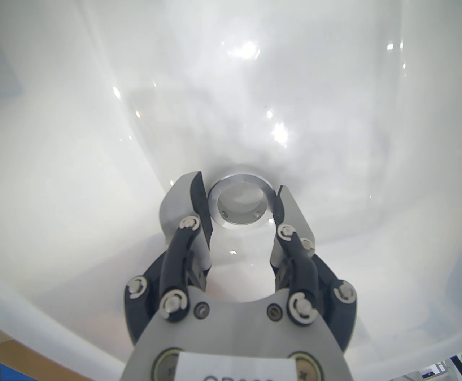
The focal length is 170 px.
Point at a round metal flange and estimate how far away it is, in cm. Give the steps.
Position in the image: (230, 218)
Edge pixels: (236, 174), (247, 225)
Span in the image = √((247 − 236)² + (225 − 174)²) = 52 px
Actual span ≈ 4.2 cm
Distance from the camera = focal length × actual span ÷ span in the image = 170 × 4.2 ÷ 52 = 13.7 cm
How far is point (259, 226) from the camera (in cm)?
13.8
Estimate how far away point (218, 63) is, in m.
0.10
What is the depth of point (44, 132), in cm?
10.7
